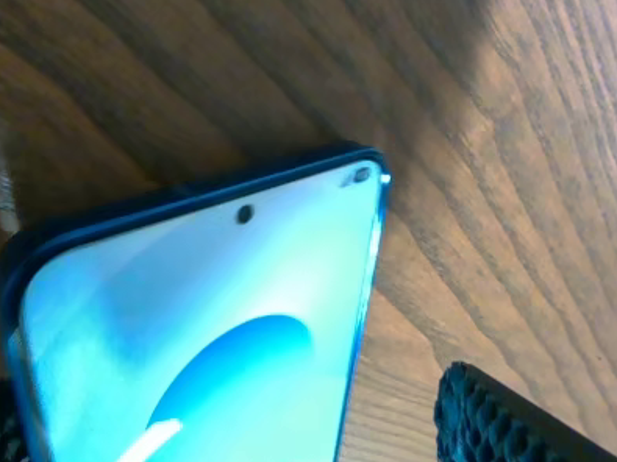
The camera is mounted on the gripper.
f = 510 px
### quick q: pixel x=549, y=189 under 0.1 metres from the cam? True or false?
false

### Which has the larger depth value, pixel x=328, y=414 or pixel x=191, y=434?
pixel x=328, y=414

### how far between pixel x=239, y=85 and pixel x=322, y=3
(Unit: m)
approximately 0.021 metres

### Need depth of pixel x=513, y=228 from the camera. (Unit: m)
approximately 0.160 metres

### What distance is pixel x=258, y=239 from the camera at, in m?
approximately 0.089 metres

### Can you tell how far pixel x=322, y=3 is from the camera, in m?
approximately 0.090 metres

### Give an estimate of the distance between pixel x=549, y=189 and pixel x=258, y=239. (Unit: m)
approximately 0.110 metres

